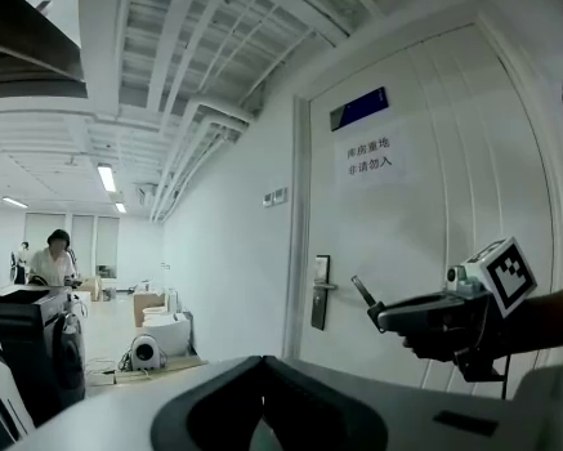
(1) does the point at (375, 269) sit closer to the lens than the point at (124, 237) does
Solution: Yes.
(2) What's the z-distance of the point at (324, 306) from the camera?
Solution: Around 79.6 cm.
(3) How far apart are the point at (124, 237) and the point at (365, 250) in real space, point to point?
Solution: Around 536.4 cm.
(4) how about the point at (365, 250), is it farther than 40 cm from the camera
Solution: Yes.
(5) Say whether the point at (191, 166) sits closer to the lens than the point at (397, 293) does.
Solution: No.
